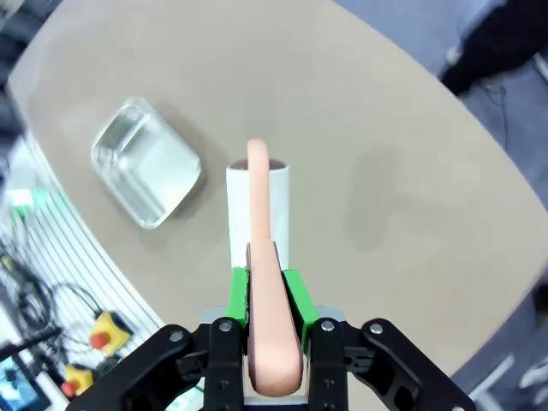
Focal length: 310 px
Find how much deeper point column 124, row 331 is than point column 466, row 308 in this image. (Unit: inches)
about 8.5 inches
Find how much deeper point column 39, row 328 is than point column 166, row 40 in this image. (Unit: inches)
about 7.2 inches
Find how much deeper point column 122, row 269 is than point column 246, row 288 in this image. (Unit: inches)
about 13.4 inches
How far apart, point to point, are point column 122, row 269 and point column 166, row 40? (Unit: inches)
about 16.3 inches
What distance is point column 276, row 49 from the camera at? (Unit: inches)
about 17.9 inches
